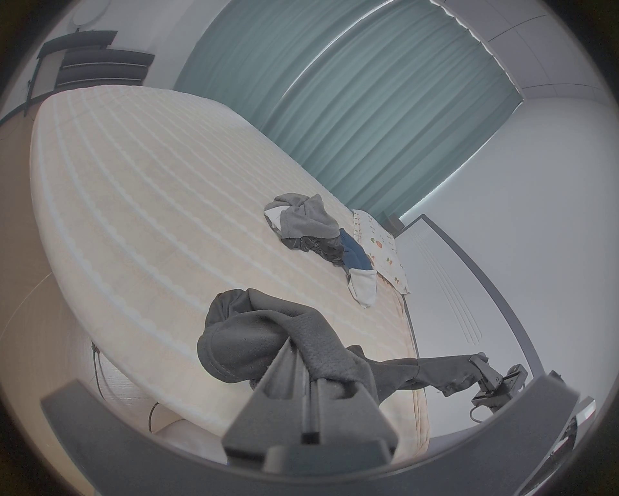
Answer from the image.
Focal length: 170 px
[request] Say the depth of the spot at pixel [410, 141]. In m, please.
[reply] 1.242 metres
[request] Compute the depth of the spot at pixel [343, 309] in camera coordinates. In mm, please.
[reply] 495 millimetres
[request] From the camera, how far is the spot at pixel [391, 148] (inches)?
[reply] 52.0 inches
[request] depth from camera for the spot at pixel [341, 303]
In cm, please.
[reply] 50.8 centimetres
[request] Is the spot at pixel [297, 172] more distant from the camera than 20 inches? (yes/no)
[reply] yes
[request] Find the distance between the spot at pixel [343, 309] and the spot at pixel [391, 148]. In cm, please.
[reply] 154.2 centimetres
